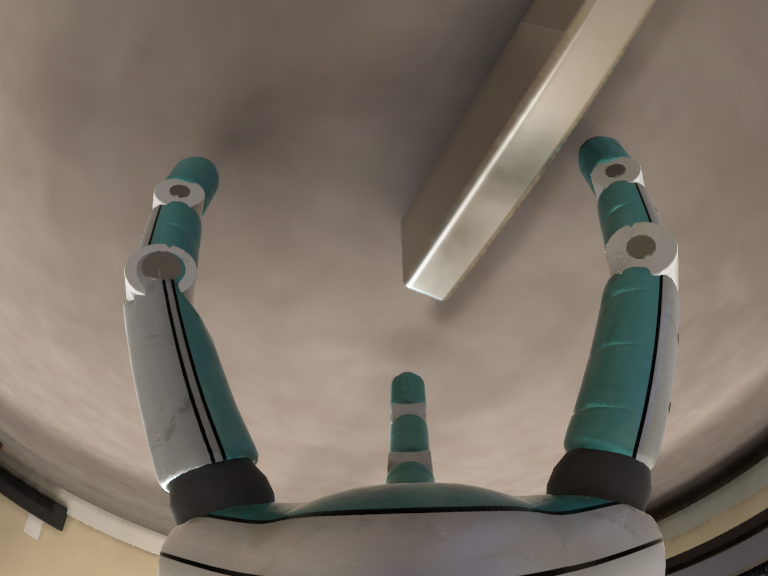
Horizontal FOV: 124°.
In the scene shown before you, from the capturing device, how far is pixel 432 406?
0.808ft

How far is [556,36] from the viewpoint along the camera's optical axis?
0.07 metres

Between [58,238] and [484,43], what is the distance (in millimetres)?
251

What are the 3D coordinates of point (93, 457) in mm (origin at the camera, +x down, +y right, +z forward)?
(318, -544, 451)

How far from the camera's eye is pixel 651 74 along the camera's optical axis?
0.10 m

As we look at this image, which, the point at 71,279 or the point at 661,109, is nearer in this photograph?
the point at 661,109

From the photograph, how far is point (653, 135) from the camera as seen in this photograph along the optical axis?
4.56 inches

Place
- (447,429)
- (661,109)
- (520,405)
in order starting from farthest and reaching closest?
(447,429) > (520,405) > (661,109)

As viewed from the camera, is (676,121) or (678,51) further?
(676,121)

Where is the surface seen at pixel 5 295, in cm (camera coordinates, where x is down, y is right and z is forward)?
(0.7, -34.2, 18.8)

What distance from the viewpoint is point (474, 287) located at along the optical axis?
17.4 cm

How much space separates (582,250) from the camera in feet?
0.52

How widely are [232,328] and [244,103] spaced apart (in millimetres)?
130

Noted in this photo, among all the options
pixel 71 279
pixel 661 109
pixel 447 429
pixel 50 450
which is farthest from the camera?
pixel 50 450

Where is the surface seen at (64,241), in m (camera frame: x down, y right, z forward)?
(-0.029, -0.198, 0.155)

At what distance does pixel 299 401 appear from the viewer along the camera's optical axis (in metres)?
0.25

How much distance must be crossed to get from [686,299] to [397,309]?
0.20 meters

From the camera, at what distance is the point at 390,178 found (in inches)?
5.44

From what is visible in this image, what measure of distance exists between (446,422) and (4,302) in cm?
42.1

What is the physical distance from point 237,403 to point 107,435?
30.1 centimetres

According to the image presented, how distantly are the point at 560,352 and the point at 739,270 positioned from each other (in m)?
0.15

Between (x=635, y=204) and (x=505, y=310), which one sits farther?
(x=505, y=310)

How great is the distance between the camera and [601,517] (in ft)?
0.11
